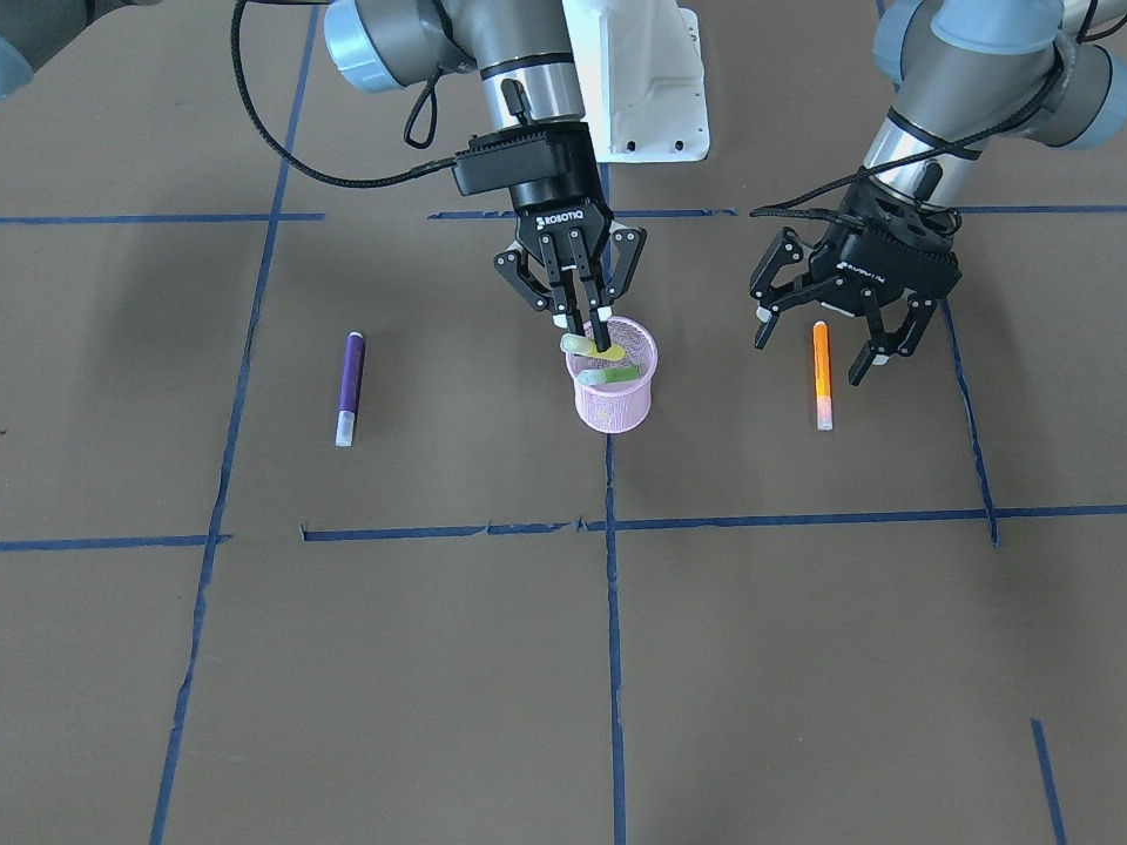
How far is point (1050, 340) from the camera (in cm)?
95.0
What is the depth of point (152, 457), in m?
0.84
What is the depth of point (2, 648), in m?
0.76
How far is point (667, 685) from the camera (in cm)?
77.5
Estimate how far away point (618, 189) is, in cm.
101.4
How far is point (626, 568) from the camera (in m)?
0.82
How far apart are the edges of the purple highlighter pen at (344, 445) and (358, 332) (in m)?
0.13
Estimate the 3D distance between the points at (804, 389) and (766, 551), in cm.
19.7
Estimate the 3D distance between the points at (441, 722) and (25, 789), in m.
0.36
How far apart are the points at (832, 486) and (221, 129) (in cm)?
87.2
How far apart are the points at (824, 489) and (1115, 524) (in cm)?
30.8
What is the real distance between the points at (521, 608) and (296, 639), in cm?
21.5
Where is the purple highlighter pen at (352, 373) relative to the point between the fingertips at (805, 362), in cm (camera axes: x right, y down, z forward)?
-46.6, 0.0, 16.0
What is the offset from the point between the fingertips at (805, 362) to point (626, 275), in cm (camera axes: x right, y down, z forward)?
-15.7, -6.7, -5.4
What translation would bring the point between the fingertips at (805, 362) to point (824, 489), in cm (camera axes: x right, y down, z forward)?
4.3, 12.4, 13.5
